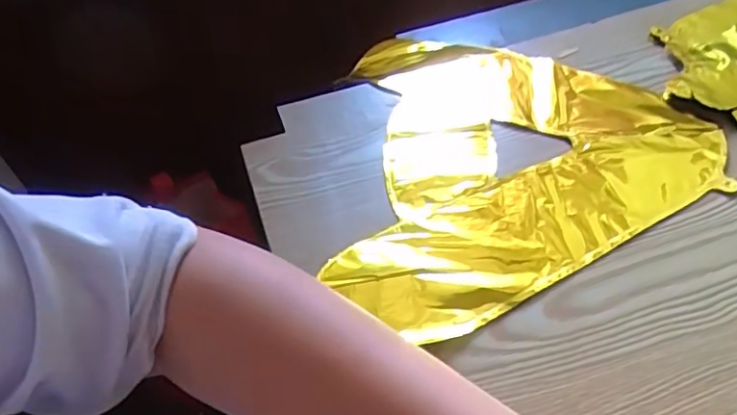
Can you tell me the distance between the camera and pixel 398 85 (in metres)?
0.577

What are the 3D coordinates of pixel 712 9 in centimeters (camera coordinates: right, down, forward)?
(38.7, -22.3, 61.8)

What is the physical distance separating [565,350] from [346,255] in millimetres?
166

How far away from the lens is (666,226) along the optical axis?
1.380 feet

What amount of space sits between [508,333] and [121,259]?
23.9 cm

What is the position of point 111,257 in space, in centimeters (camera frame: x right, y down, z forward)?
(-10.7, 2.1, 24.7)

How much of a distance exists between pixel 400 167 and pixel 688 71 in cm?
29.9

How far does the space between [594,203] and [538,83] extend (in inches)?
6.63

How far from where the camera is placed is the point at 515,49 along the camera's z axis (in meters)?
0.610

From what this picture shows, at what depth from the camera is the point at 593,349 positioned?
0.358m

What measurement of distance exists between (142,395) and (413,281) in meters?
0.329

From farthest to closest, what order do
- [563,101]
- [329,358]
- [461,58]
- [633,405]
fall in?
1. [461,58]
2. [563,101]
3. [633,405]
4. [329,358]

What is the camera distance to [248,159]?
20.24 inches

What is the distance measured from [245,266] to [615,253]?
27.4 centimetres

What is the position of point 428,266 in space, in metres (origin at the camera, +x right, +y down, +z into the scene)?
(0.044, 0.043, 0.413)

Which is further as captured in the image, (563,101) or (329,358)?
(563,101)

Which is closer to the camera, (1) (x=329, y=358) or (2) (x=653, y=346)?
(1) (x=329, y=358)

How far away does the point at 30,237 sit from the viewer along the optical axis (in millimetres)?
229

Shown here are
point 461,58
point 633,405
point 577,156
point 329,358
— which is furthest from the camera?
point 461,58

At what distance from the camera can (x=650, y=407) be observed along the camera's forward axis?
329 millimetres

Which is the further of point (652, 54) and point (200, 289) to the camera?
point (652, 54)

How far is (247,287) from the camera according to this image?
0.874ft

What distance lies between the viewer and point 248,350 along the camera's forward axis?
268 millimetres
